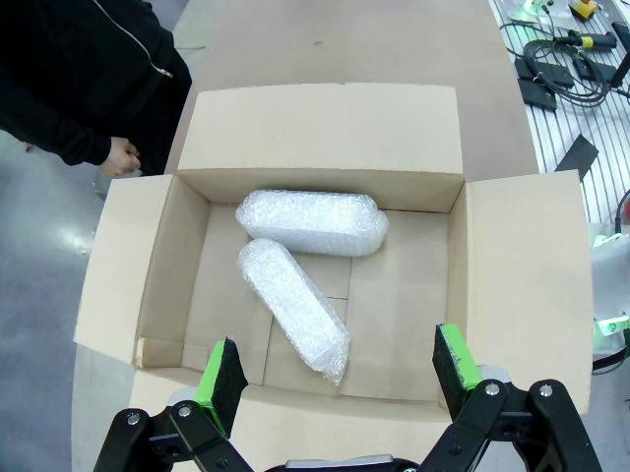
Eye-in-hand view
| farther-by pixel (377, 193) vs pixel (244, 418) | 4 in |
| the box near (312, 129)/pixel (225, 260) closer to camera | The box near (312, 129) |
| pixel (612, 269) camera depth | 16 in |
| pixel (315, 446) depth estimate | 12 in |
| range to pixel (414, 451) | 11 in |
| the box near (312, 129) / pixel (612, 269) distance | 20 in |
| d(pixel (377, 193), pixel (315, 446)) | 12 in |
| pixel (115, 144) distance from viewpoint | 26 in |
